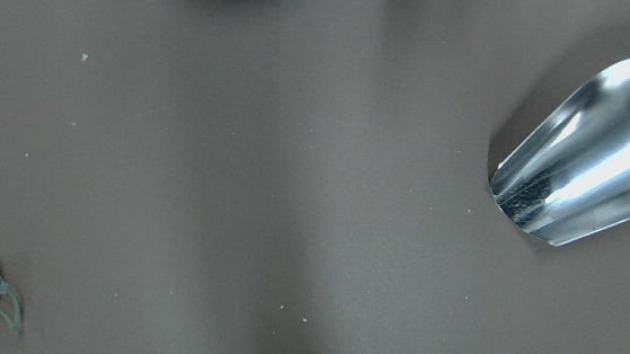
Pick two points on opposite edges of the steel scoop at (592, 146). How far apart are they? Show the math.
Real size ≈ 9.3 cm
Endpoints: (572, 94), (621, 221)
Size in the image = √((621 − 572)² + (221 − 94)²) = 136 px
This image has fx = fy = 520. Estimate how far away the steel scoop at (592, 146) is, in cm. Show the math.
Depth = focal length × real size / size in the image = 520 × 9.3 / 136 = 35.6 cm
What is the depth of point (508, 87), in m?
0.366
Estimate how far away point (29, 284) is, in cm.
39.0
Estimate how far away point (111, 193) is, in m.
0.383
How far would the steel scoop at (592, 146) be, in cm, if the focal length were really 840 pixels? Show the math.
Depth = focal length × real size / size in the image = 840 × 9.3 / 136 = 57.4 cm
